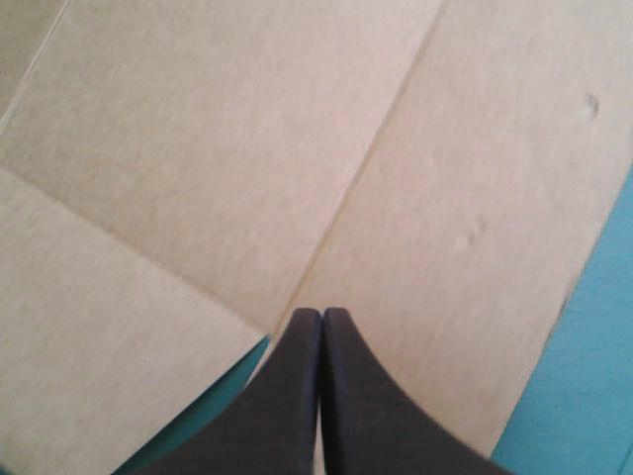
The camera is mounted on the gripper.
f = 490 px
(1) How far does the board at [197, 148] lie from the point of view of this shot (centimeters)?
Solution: 24.7
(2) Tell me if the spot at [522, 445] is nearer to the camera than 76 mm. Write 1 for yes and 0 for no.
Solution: 0
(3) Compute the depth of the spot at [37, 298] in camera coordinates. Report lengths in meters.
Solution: 0.245
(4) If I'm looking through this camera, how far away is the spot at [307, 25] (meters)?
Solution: 0.252
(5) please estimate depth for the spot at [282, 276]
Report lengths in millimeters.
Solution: 223
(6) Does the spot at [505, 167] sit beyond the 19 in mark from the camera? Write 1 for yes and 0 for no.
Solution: 0
